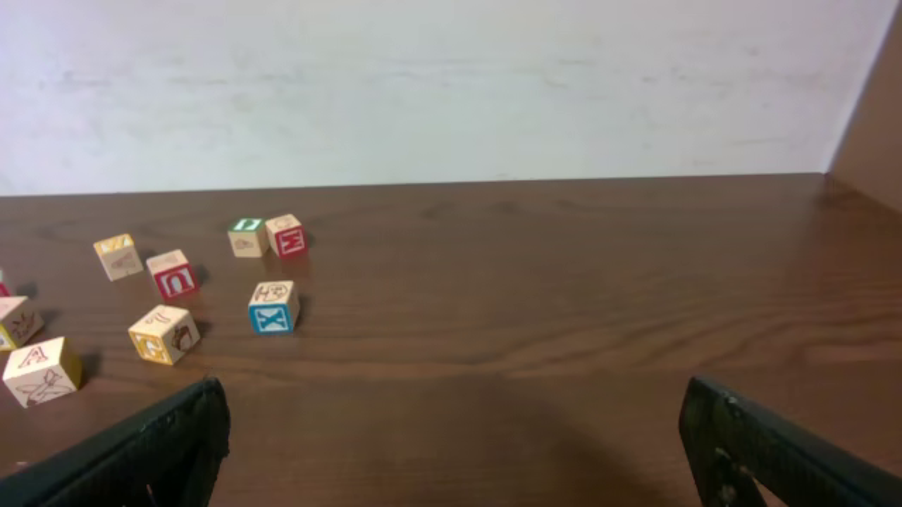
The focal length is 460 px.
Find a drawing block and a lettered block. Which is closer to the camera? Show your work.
Drawing block: pixel (274, 307), depth ≈ 35.0 cm
Lettered block: pixel (171, 269), depth ≈ 39.2 cm
Compare the depths: 35.0 < 39.2
Closer: drawing block
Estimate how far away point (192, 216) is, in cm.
53.2
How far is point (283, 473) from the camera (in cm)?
26.2
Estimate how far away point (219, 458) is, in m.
0.09
